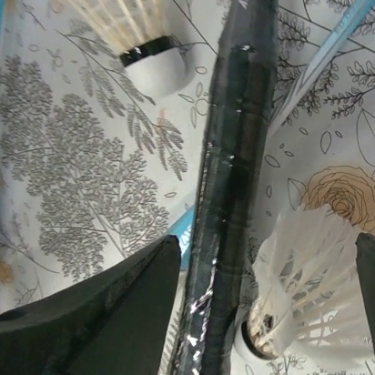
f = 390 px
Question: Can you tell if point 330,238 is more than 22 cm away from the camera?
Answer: no

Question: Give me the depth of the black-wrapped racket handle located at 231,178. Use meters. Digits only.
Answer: 0.162

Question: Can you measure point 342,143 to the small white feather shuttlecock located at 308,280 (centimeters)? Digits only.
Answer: 6.6

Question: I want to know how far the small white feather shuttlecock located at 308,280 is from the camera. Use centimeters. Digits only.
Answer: 17.8

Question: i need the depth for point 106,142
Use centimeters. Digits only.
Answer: 23.8

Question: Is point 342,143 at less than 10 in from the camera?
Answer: yes

